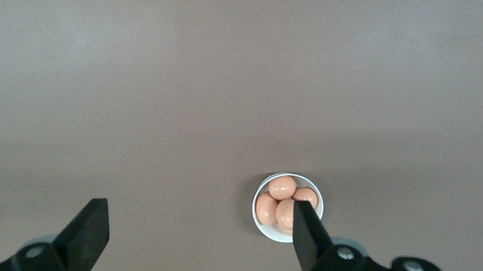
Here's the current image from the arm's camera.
For alignment with the white bowl @ (x=270, y=231), would you move the gripper left or right?
right
I need the approach-axis distance from the fingertips to the white bowl @ (x=270, y=231). [millimetres] Just the number.
341
In which lateral direction, left or right, does the egg @ (x=283, y=186) sit relative to the gripper?
right
What is the remaining forward travel for the fingers to reach the egg @ (x=283, y=186), in millimetres? Just the number.
341
